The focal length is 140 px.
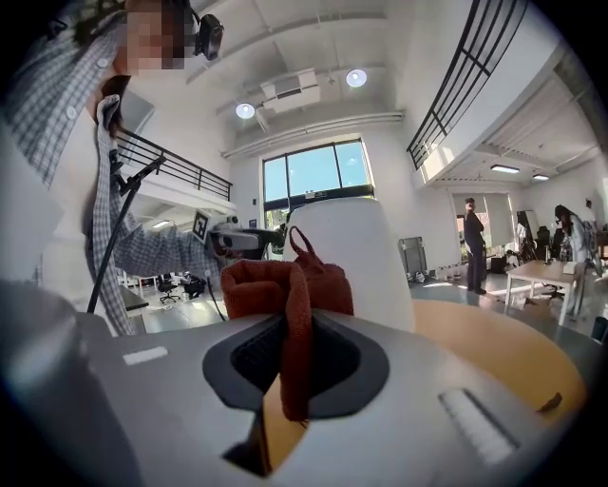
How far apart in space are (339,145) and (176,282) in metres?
6.61

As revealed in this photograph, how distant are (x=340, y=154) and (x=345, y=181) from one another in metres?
0.90

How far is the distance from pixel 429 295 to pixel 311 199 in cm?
357.8

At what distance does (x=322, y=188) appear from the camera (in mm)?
3951

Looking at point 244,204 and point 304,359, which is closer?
point 304,359

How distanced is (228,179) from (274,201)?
192.9 centimetres

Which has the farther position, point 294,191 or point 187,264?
point 294,191

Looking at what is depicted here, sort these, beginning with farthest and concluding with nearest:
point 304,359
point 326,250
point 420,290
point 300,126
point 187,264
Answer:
point 300,126 > point 420,290 > point 187,264 > point 326,250 > point 304,359

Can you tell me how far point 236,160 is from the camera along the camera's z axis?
4.61 meters

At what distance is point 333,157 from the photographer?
3889mm

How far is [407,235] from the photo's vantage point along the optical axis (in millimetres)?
3060

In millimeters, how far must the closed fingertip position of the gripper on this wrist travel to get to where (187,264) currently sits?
299

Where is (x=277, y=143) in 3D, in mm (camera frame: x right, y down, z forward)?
(-761, -3083, 4058)

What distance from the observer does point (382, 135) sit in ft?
10.72

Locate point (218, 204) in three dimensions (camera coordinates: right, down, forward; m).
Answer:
(-2.470, -1.025, 3.838)

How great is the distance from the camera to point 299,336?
0.282 ft

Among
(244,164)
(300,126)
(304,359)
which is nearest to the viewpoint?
(304,359)

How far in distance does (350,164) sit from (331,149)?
0.76 meters

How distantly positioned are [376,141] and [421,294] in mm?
3978

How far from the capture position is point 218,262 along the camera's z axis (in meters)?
0.29

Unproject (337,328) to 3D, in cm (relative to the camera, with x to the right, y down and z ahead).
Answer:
(2.0, 5.1, 7.3)

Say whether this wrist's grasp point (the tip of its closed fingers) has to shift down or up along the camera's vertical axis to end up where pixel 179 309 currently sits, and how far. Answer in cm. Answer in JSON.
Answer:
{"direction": "down", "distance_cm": 140.0}

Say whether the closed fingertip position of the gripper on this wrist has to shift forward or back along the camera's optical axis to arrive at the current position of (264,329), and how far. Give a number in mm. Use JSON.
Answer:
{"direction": "back", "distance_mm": 32}

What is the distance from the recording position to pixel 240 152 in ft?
13.94

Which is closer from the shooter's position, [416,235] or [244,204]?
[416,235]

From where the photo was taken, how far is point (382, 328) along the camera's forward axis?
6.9 centimetres

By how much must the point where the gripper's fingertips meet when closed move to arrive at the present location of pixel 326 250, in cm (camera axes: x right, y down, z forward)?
(3.1, -4.2, 3.0)
